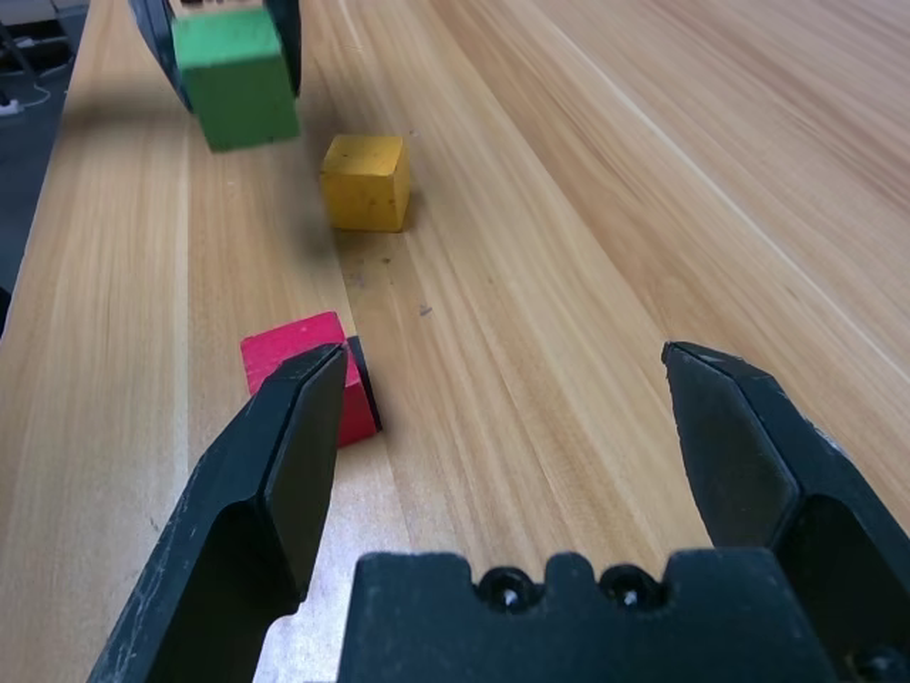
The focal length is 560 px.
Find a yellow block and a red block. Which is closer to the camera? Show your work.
Yellow block: at (364, 174), depth ≈ 29.1 cm
Red block: at (266, 349), depth ≈ 21.6 cm
Depths: 21.6 < 29.1
Answer: red block
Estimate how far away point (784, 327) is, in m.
0.264
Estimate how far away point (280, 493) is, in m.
0.084
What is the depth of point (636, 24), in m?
0.481
